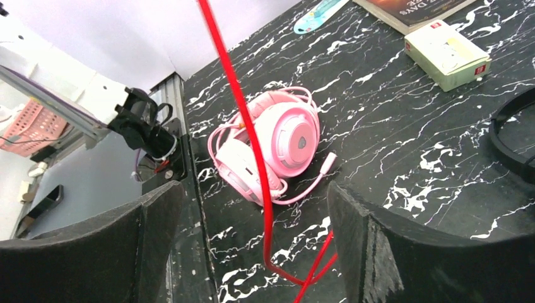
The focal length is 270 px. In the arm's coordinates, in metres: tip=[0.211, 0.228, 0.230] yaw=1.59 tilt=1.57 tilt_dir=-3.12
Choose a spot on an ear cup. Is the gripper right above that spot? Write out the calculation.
Ear cup: at (284, 124)
Where the gripper would land: (347, 284)
Offset right in the picture ≈ -0.023 m
Offset up in the picture ≈ 0.168 m
Picture right, in the arm's axes = (cos(yaw), sin(yaw)) = (cos(1.59), sin(1.59)) = (-0.019, 1.000)
Picture up, in the arm's axes = (-sin(yaw), cos(yaw)) = (-1.000, -0.019)
Move = offset right * picture right + offset up * picture up = -0.023 * (-0.019, 1.000) + 0.168 * (-1.000, -0.019) = (-0.168, -0.026) m
Target = tip + move = (0.211, 0.228) + (-0.168, -0.026) = (0.043, 0.202) m
Distance to move = sqrt((-0.168)^2 + (-0.026)^2) = 0.170 m
Lined up (within 0.02 m)? 0.170 >= 0.02, so no
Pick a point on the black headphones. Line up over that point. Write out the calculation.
Black headphones: at (513, 161)
Where the gripper would land: (347, 284)
Offset right in the picture ≈ 0.188 m
Offset up in the picture ≈ 0.079 m
Picture right, in the arm's axes = (cos(yaw), sin(yaw)) = (cos(1.59), sin(1.59)) = (-0.019, 1.000)
Picture up, in the arm's axes = (-sin(yaw), cos(yaw)) = (-1.000, -0.019)
Move = offset right * picture right + offset up * picture up = 0.188 * (-0.019, 1.000) + 0.079 * (-1.000, -0.019) = (-0.083, 0.186) m
Target = tip + move = (0.211, 0.228) + (-0.083, 0.186) = (0.128, 0.414) m
Distance to move = sqrt((-0.083)^2 + 0.186^2) = 0.204 m
Lined up already (within 0.02 m)? 0.204 >= 0.02, so no
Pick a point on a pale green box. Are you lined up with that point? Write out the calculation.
Pale green box: at (453, 61)
Where the gripper would land: (347, 284)
Offset right in the picture ≈ 0.199 m
Offset up in the picture ≈ 0.237 m
Picture right, in the arm's axes = (cos(yaw), sin(yaw)) = (cos(1.59), sin(1.59)) = (-0.019, 1.000)
Picture up, in the arm's axes = (-sin(yaw), cos(yaw)) = (-1.000, -0.019)
Move = offset right * picture right + offset up * picture up = 0.199 * (-0.019, 1.000) + 0.237 * (-1.000, -0.019) = (-0.241, 0.194) m
Target = tip + move = (0.211, 0.228) + (-0.241, 0.194) = (-0.030, 0.422) m
Distance to move = sqrt((-0.241)^2 + 0.194^2) = 0.309 m
Lined up (within 0.02 m)? 0.309 >= 0.02, so no
